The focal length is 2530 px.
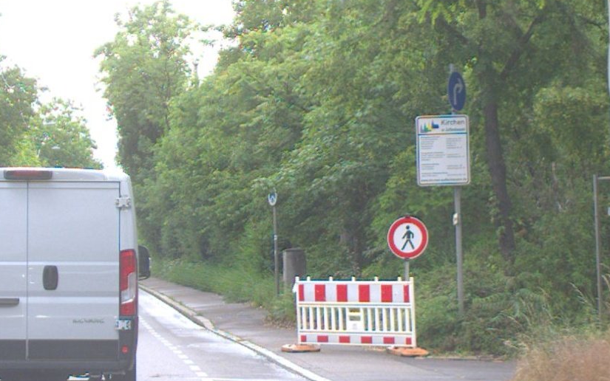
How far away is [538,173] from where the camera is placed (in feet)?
146

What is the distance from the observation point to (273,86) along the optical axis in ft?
206

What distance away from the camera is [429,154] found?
44756 millimetres

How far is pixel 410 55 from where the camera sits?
38.6 m

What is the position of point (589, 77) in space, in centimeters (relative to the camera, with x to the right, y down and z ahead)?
(401, -158, 3621)

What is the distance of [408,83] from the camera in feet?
147

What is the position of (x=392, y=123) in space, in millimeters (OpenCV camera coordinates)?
(1548, -1171, 45151)

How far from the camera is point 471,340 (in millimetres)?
35942

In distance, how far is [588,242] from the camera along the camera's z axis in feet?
119

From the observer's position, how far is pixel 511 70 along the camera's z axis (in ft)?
122

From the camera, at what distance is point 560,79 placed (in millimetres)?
38761
